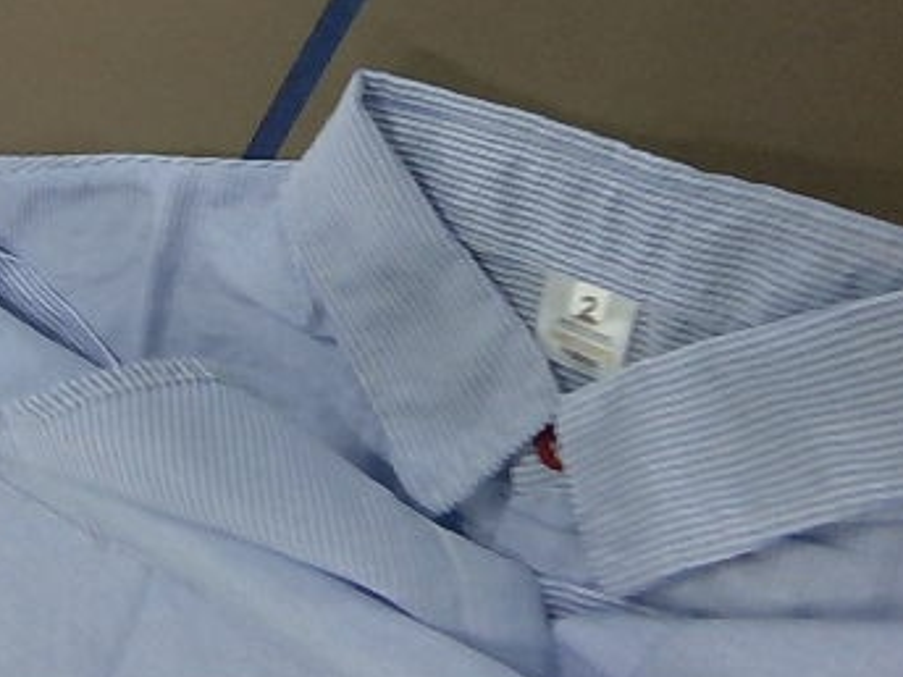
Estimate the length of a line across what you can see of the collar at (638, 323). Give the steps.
Physical size: about 9.2 cm
Edges: (577, 525), (686, 168)
Size in the image = sqrt((686 - 577)^2 + (525 - 168)^2) = 373 px
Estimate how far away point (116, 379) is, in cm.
35.5
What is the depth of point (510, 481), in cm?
32.1
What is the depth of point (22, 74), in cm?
41.8
